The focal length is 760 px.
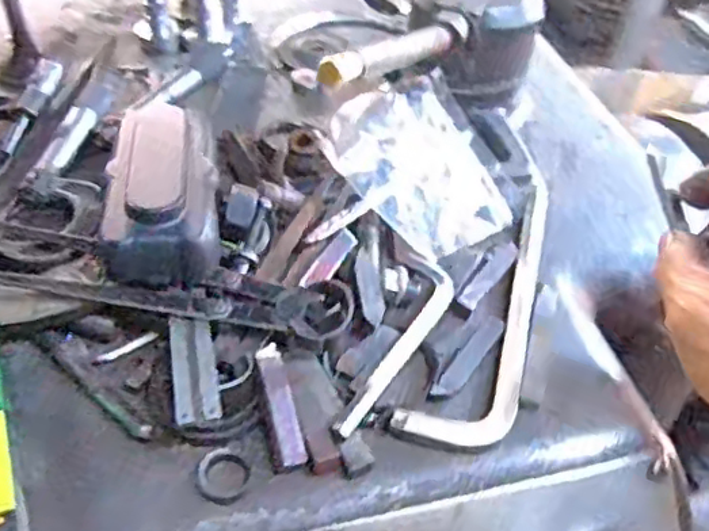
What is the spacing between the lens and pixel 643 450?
0.32 meters

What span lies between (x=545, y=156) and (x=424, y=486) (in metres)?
0.24

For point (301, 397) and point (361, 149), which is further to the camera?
point (361, 149)

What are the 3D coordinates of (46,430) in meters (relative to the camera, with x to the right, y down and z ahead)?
(-0.119, 0.064, 0.294)

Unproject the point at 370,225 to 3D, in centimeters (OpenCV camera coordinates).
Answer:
(0.8, -2.0, 38.4)

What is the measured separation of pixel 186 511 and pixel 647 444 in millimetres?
192

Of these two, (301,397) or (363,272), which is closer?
(301,397)

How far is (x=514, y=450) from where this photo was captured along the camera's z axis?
311 mm

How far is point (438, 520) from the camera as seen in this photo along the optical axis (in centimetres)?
29.6

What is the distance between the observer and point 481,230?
397 mm

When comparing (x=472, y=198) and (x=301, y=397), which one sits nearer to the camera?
(x=301, y=397)

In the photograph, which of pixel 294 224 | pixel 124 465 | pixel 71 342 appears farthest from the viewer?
pixel 294 224

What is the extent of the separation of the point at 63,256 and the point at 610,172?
312 millimetres

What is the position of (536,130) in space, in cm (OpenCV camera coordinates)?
(11.4, -8.4, 47.7)

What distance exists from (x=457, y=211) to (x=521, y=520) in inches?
6.33

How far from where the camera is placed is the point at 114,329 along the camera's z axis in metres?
0.33

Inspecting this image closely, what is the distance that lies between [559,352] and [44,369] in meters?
0.22

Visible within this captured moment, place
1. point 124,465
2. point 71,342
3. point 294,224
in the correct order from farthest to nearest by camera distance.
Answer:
point 294,224 → point 71,342 → point 124,465

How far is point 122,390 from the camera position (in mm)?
313

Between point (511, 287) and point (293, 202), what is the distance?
0.11 meters

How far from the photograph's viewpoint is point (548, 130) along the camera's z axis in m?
0.48

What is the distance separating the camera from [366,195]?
387 mm

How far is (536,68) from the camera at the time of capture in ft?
1.74
